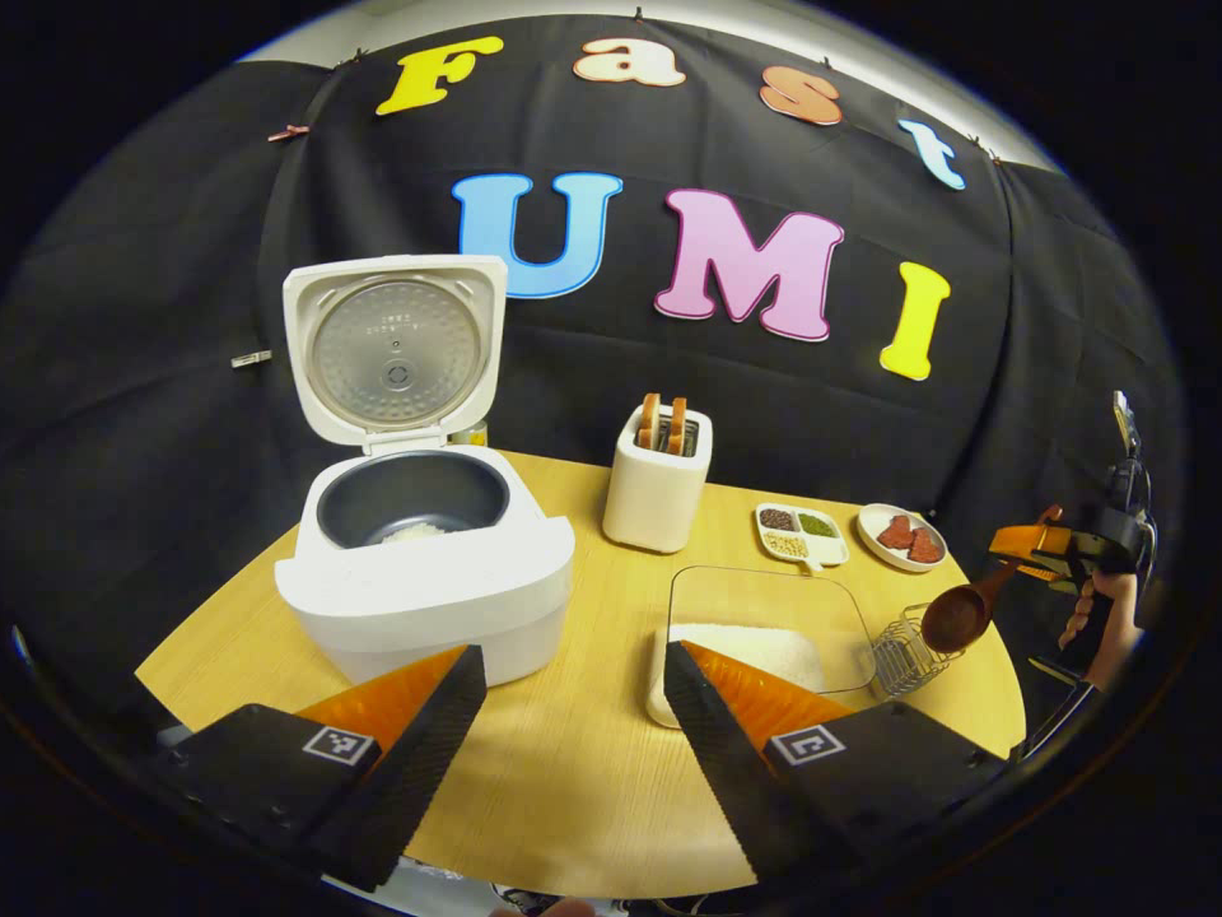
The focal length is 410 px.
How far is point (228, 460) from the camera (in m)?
0.685
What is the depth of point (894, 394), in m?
0.609
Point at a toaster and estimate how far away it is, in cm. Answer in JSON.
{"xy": [657, 490], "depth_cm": 48.5}
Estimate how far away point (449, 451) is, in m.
0.453
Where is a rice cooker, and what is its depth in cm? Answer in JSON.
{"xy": [427, 586], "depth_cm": 22.9}
